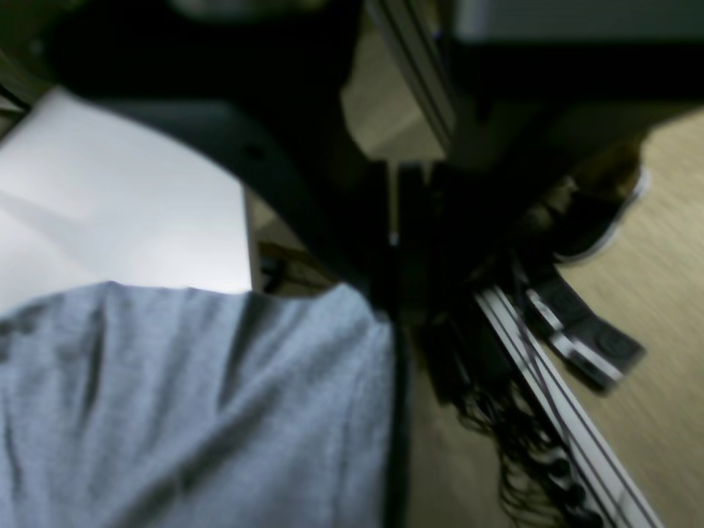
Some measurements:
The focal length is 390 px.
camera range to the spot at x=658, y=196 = 0.83 meters
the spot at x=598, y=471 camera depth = 0.61 meters
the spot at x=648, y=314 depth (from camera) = 0.71 meters
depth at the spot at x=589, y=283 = 0.80 meters
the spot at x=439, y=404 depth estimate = 0.85 meters
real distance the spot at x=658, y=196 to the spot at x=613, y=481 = 0.62 meters
